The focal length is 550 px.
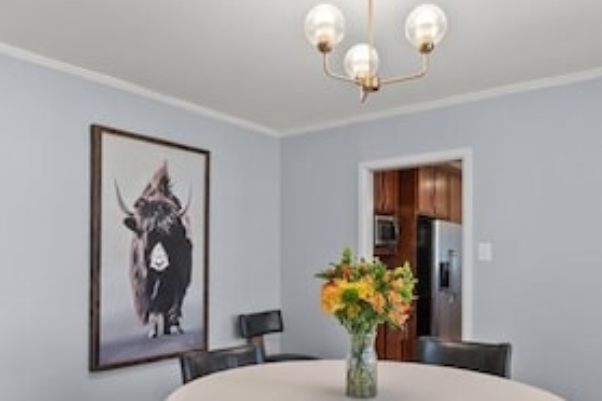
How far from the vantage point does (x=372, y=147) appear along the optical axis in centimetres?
449

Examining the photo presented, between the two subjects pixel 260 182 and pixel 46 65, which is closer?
pixel 46 65

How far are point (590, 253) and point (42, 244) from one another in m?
3.33

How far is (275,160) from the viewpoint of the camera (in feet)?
16.4

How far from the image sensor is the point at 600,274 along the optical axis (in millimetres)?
3384

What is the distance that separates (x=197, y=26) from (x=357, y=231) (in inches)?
86.4

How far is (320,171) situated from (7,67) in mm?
2495

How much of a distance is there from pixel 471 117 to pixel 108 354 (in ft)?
9.75

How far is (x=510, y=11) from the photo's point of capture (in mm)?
2727

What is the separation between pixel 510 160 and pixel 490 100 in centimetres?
45

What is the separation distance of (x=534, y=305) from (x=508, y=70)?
4.96ft

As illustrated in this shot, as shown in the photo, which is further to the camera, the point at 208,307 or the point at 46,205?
the point at 208,307

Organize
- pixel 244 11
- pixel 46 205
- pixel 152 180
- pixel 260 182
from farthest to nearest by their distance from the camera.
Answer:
pixel 260 182
pixel 152 180
pixel 46 205
pixel 244 11

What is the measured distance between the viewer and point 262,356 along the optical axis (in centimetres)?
275

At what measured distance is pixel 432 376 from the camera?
2224 mm

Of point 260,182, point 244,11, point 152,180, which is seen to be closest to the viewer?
point 244,11

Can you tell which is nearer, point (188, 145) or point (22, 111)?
point (22, 111)

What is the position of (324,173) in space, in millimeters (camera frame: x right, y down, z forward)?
(195, -200, 4741)

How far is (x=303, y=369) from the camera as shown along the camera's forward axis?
2.33 meters

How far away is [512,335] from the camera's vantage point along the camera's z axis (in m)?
3.66

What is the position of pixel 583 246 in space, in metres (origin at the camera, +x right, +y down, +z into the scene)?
(1.77, 0.31, 3.46)

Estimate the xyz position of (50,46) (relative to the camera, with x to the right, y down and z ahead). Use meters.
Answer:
(-1.39, -0.83, 3.12)

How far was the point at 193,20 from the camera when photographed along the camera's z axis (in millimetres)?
2808
